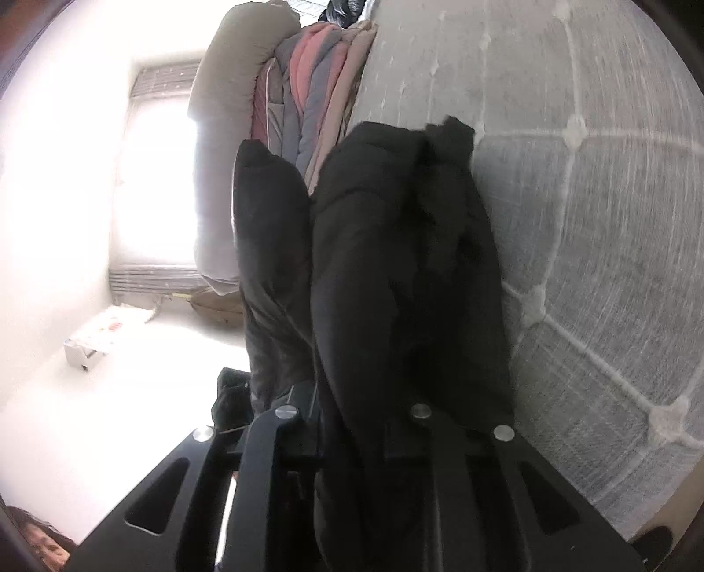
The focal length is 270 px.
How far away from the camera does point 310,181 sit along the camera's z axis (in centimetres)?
72.3

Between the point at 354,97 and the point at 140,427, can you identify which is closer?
the point at 354,97

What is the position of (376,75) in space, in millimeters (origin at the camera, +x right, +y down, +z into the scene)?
(43, -403, 376)

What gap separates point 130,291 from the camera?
2567 millimetres

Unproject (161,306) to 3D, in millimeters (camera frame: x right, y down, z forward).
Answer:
(-2274, 129, 2650)

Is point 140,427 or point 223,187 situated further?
point 140,427

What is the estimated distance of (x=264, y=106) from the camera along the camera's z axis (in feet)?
1.832

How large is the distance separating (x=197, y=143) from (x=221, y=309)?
7.326 feet

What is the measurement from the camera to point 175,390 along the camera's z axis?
169.5cm

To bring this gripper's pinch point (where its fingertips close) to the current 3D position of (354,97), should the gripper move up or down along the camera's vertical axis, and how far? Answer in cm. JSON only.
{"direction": "up", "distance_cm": 51.7}

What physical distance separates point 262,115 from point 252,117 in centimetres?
2.9

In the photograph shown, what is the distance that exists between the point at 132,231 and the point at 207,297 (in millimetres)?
1428

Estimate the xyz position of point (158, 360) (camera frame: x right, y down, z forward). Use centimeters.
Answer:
(-174.8, 57.6, 193.9)

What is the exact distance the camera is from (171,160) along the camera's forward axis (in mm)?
2324

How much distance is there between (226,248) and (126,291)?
9.714 ft

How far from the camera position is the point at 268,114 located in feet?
1.881

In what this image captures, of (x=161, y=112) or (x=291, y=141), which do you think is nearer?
(x=291, y=141)

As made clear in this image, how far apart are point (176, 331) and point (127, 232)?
1477 millimetres

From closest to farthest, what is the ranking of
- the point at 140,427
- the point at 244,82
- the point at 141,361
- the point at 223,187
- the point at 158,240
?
the point at 244,82 < the point at 223,187 < the point at 140,427 < the point at 141,361 < the point at 158,240

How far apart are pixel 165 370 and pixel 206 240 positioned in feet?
5.666

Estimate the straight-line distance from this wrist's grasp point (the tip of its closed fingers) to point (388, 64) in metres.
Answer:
0.454

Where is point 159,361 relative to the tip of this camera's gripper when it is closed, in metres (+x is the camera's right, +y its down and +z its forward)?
(-1.725, 0.549, 1.792)

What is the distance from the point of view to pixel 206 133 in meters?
0.556

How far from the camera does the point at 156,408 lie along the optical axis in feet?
4.772

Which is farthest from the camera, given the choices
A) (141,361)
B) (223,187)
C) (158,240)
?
(158,240)

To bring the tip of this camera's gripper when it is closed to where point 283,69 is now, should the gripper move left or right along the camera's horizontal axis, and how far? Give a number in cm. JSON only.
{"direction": "left", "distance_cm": 17.8}

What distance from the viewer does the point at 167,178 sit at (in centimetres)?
237.4
